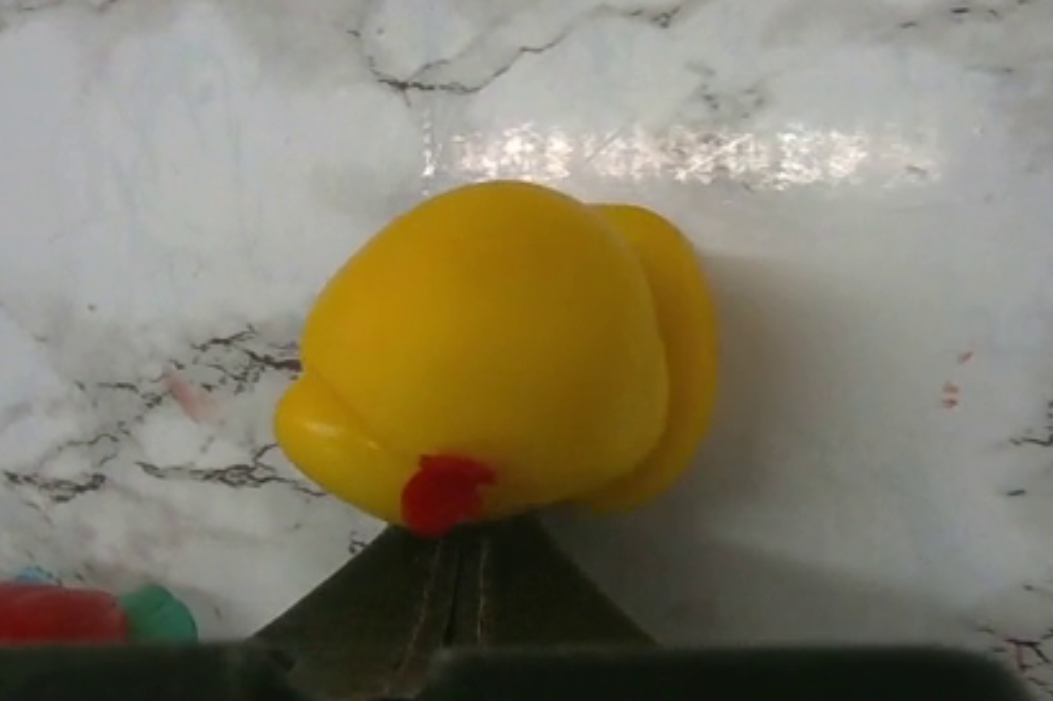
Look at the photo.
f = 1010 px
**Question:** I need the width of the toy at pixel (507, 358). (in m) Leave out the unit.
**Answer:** 0.034

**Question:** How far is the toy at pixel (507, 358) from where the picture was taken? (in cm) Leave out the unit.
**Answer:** 9.7

